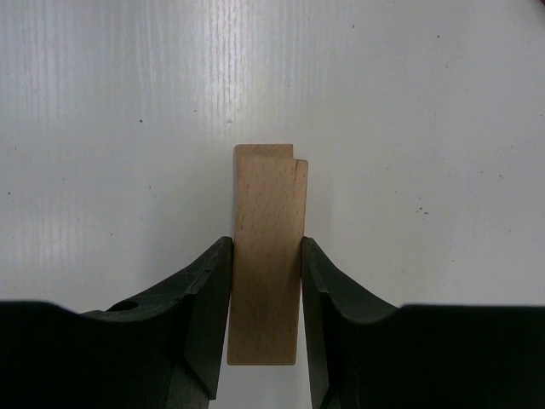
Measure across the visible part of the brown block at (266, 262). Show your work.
Physical size ≈ 9.1 cm
Opposite edges: (262, 364), (272, 157)
Size in the image = sqrt((272 - 262)^2 + (364 - 157)^2) = 207 px
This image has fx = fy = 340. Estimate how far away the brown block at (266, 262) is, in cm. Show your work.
Distance = focal length * physical size / size in the image = 340 * 9.1 / 207 = 14.9 cm
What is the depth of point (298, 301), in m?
0.15
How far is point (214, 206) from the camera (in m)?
0.20
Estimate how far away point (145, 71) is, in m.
0.18
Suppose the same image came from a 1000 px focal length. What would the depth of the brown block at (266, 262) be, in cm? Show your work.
Distance = focal length * physical size / size in the image = 1000 * 9.1 / 207 = 44.0 cm
